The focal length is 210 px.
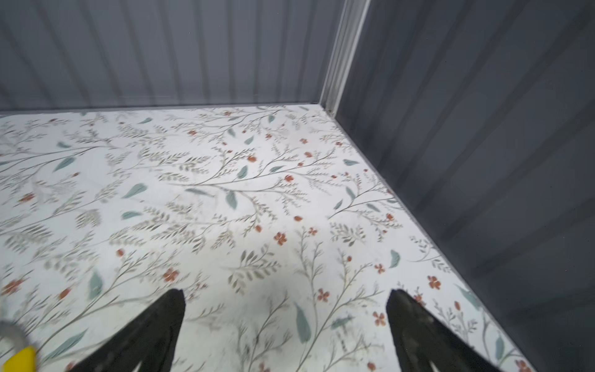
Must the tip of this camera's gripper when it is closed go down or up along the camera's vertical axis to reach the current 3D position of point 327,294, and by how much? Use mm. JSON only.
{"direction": "down", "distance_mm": 67}

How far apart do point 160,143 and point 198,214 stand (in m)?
0.162

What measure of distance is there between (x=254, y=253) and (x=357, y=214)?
0.162 meters

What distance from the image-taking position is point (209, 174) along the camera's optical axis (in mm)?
327

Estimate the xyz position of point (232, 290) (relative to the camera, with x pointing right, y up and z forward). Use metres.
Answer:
(-0.057, -0.108, 0.223)

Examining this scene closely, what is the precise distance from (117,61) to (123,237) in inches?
13.10

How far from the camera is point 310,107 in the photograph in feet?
1.712

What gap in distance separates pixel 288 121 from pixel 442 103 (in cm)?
27.4

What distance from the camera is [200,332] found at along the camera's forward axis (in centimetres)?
19.5

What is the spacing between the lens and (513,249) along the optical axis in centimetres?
25.4

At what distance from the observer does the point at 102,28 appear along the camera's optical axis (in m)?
0.354

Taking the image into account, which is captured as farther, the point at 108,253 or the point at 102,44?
the point at 102,44

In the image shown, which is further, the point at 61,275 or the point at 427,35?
the point at 427,35

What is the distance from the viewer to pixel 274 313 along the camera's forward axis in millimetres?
213

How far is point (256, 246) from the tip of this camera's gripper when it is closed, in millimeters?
170

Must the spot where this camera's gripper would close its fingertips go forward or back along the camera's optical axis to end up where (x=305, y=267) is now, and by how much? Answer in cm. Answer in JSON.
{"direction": "forward", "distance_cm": 15.5}

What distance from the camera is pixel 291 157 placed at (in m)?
0.380

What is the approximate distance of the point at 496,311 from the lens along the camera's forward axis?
0.908 feet

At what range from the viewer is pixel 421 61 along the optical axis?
33.4cm

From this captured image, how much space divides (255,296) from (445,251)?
308mm

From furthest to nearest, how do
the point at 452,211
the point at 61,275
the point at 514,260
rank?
the point at 452,211 > the point at 514,260 > the point at 61,275

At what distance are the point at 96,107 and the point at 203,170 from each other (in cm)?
30.4

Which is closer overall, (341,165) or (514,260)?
(514,260)

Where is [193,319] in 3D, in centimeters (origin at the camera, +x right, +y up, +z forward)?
(-8.9, -12.4, 20.1)

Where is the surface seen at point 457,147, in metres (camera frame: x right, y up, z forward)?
(0.246, 0.045, 0.300)

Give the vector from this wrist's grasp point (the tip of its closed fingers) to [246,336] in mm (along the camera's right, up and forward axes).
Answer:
(-37, -87, 103)

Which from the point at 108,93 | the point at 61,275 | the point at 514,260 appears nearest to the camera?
the point at 61,275
